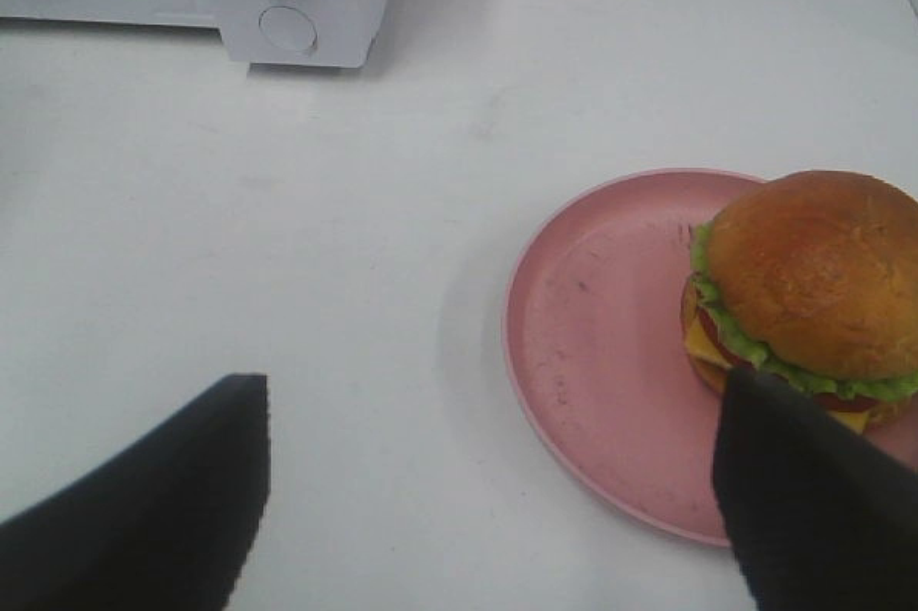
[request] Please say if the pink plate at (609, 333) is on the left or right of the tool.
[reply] right
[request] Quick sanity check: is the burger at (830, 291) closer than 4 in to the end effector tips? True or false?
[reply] false
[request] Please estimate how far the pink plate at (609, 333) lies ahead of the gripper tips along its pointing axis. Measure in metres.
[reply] 0.249
